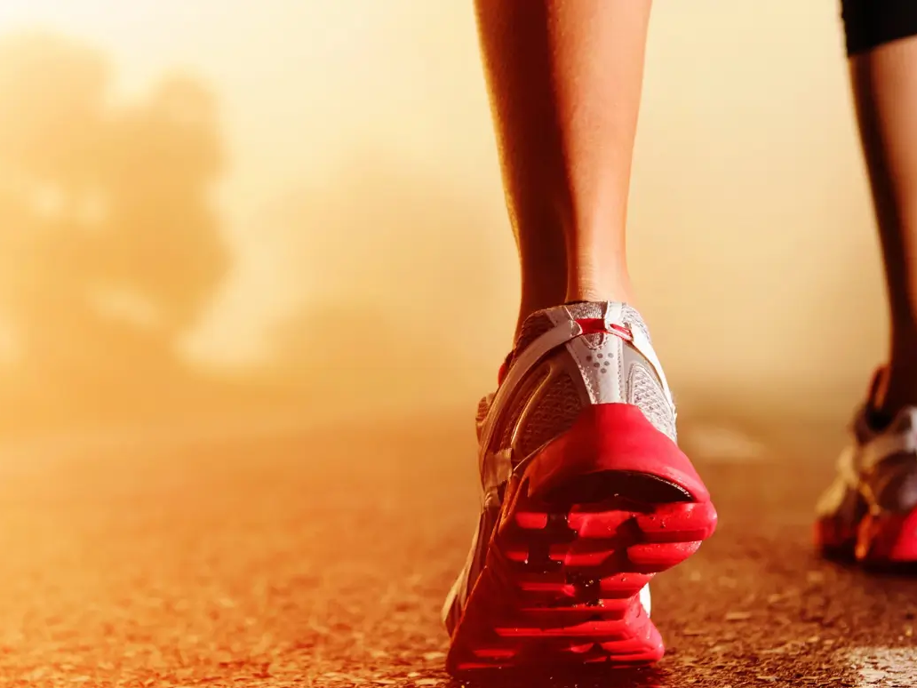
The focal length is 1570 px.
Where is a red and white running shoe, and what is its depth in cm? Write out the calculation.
Position in the image: (575, 500)
Edge pixels: (547, 664), (609, 302)
Apparent size = √((609 − 547)² + (664 − 302)²) = 367 px
True size ≈ 17.5 cm
Depth = focal length × true size / apparent size = 1570 × 17.5 / 367 = 74.9 cm
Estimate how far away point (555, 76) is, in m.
0.80
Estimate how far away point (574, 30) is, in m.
0.80
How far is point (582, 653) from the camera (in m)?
0.79
